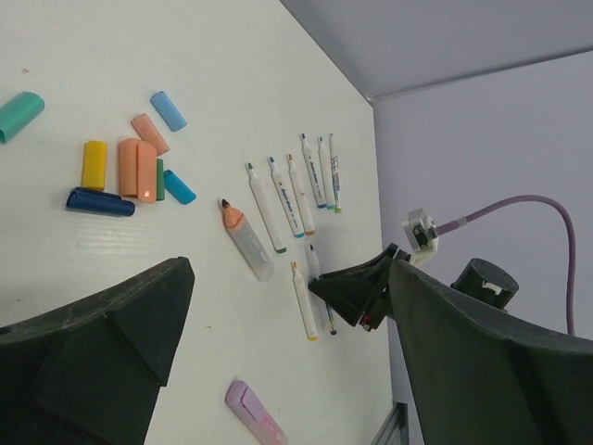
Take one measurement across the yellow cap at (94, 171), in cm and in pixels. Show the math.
Physical size ~ 3.0 cm
Opposite edges: (93, 189), (96, 141)
Apparent size = sqrt((96 - 93)**2 + (189 - 141)**2) = 48 px
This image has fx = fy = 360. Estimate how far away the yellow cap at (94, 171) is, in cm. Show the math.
Distance = focal length * physical size / apparent size = 360 * 3.0 / 48 = 22.5 cm
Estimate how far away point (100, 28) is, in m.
0.242
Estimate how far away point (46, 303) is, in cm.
20.0
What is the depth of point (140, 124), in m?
0.258
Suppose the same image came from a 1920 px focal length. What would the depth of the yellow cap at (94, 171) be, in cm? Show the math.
Distance = focal length * physical size / apparent size = 1920 * 3.0 / 48 = 120.0 cm
